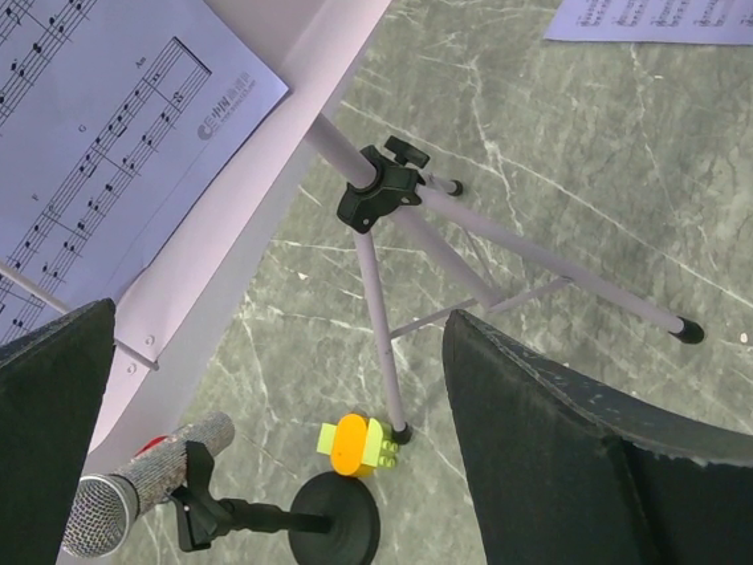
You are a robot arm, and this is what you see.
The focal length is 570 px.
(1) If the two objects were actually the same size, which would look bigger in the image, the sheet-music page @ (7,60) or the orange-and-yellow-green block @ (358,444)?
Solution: the sheet-music page
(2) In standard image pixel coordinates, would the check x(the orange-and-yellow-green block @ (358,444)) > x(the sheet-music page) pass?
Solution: yes
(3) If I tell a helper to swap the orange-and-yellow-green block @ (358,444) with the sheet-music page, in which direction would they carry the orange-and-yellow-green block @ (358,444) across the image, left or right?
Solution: left
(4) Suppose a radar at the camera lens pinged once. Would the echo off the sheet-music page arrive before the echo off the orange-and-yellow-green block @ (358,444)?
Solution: yes
